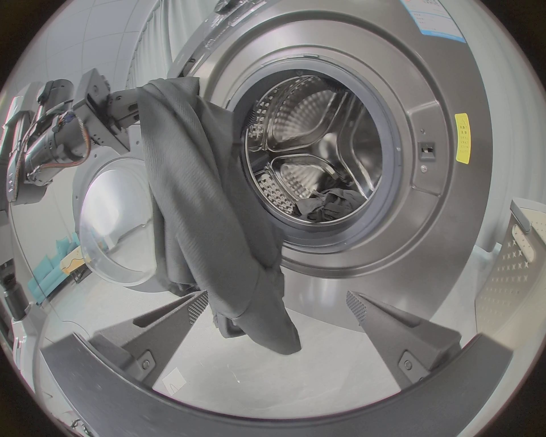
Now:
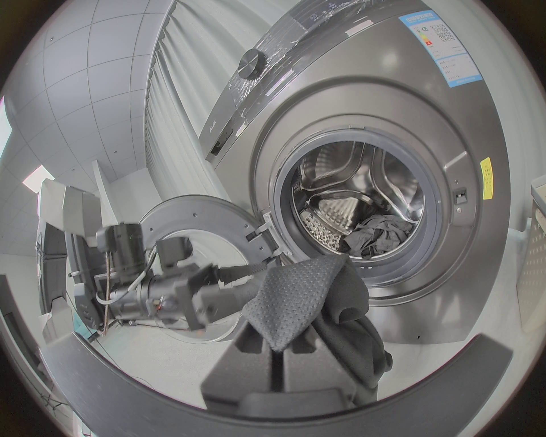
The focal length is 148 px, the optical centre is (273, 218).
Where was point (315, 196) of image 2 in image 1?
[278, 159]
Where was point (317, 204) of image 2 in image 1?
[279, 168]
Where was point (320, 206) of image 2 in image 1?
[281, 170]
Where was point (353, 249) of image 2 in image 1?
[303, 214]
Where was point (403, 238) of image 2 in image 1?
[355, 207]
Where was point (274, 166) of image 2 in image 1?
[227, 97]
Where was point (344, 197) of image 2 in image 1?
[306, 163]
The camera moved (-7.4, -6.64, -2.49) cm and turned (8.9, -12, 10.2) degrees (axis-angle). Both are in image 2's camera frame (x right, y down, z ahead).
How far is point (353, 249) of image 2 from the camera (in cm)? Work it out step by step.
Same point in image 1: (303, 214)
Lens distortion: too large to triangulate
Depth by eye ≈ 40.4 cm
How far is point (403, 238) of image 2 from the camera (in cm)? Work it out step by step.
Same point in image 1: (355, 207)
Lens distortion: too large to triangulate
Depth by eye ≈ 30.4 cm
